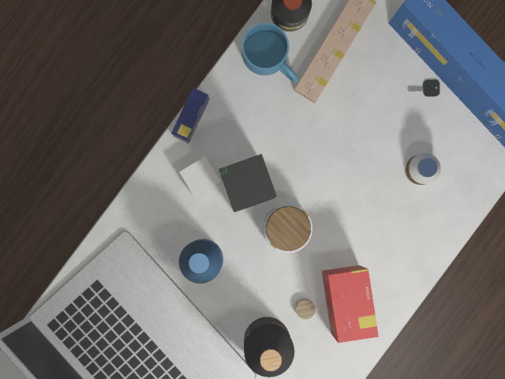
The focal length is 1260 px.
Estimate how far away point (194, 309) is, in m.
2.06
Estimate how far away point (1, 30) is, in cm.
282.5
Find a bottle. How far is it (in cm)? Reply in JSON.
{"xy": [422, 169], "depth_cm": 197.7}
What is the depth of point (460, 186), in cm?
207.8
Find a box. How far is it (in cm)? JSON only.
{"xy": [334, 48], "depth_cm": 204.7}
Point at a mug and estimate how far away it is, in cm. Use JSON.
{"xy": [267, 50], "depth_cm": 207.7}
